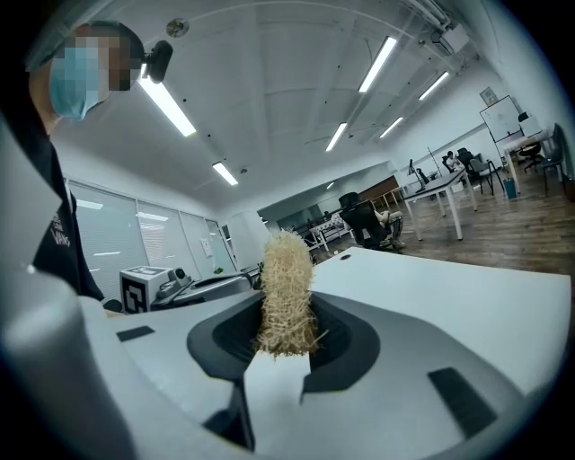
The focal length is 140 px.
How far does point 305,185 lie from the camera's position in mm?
5107

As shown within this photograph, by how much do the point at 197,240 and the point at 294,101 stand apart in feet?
13.518

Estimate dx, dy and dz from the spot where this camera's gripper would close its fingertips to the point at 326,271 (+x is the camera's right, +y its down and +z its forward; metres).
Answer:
(0.205, 0.168, 0.522)

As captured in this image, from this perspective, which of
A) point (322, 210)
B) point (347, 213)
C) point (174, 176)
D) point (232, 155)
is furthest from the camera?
point (322, 210)

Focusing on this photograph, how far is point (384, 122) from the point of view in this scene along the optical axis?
3.923 meters

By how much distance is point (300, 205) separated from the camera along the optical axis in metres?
5.726

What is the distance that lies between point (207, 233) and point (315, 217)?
4.212 m

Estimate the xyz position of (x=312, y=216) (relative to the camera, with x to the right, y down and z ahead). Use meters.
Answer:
(1.125, -0.413, 5.749)

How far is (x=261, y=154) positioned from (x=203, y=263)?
3.705 m

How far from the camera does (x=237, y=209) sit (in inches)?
194.58

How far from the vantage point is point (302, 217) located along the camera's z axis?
18.801ft

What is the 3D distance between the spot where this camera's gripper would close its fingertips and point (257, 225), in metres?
0.346

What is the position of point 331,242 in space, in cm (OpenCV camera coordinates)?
(165.3, 57.1, 481.9)

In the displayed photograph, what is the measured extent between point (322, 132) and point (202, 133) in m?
3.684

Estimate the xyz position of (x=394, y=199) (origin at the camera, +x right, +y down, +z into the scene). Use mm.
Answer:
(4953, -1255, 5151)

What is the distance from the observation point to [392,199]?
530.8 cm

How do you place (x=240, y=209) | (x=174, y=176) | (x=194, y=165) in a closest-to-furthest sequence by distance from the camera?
(x=174, y=176) < (x=194, y=165) < (x=240, y=209)

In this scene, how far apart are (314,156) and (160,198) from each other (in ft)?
17.018

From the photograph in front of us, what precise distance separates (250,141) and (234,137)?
0.522 m

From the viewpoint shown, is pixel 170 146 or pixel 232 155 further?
pixel 232 155

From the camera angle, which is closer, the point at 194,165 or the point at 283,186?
the point at 194,165

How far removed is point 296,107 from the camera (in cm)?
279.2

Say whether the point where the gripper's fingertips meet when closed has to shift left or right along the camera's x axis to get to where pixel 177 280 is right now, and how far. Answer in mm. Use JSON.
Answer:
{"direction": "left", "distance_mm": 162}

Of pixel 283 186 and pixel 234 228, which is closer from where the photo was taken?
pixel 234 228

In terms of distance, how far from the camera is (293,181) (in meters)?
5.068

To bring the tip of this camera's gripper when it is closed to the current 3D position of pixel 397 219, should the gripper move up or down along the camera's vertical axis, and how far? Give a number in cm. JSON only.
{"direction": "up", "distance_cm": 16.2}

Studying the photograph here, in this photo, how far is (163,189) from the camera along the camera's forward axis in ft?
7.451
